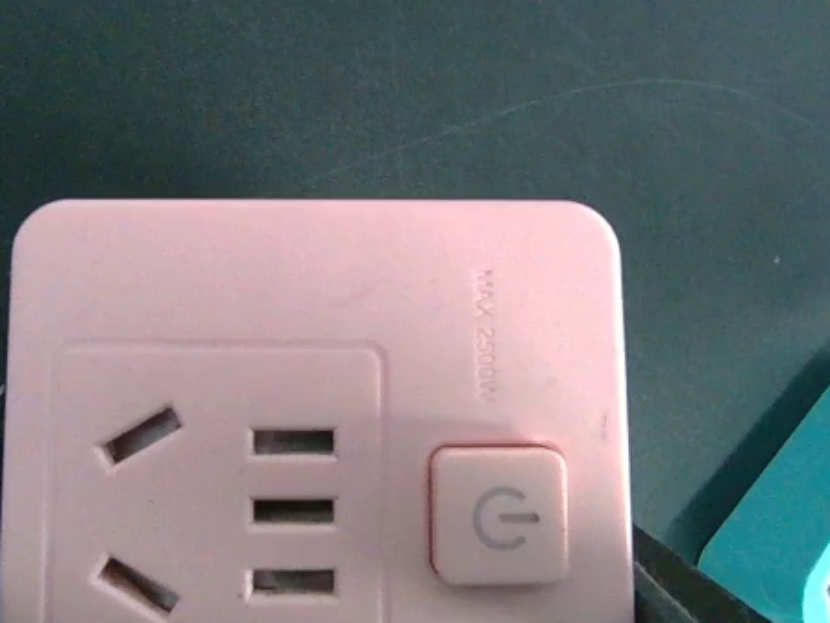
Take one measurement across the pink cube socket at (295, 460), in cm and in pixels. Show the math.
True size ~ 6.4 cm
Endpoints: (4, 460), (627, 460)
Apparent size = 627 - 4 = 623 px
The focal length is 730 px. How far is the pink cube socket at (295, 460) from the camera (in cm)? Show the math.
Depth = focal length * true size / apparent size = 730 * 6.4 / 623 = 7.5 cm
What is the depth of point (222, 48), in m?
0.142
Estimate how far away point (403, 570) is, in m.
0.072
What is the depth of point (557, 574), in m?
0.073
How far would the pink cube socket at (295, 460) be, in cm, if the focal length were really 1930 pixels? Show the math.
Depth = focal length * true size / apparent size = 1930 * 6.4 / 623 = 19.8 cm
